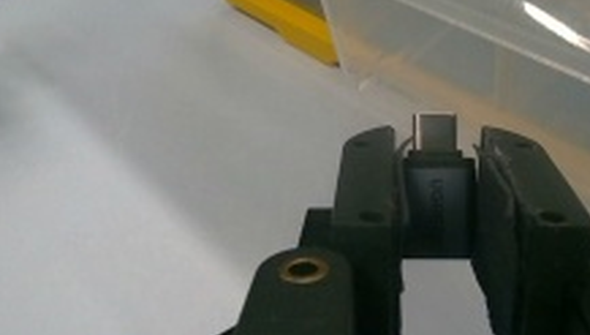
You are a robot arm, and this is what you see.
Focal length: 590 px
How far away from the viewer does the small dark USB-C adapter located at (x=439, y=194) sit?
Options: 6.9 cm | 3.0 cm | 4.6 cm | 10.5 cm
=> 10.5 cm
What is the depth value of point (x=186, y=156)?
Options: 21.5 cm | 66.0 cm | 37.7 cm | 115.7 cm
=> 37.7 cm
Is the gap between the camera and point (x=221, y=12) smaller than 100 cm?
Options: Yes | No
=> Yes
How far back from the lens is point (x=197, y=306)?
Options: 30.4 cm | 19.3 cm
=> 30.4 cm
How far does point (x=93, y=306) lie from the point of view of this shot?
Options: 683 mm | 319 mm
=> 319 mm
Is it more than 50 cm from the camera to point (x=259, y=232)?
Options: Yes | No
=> No
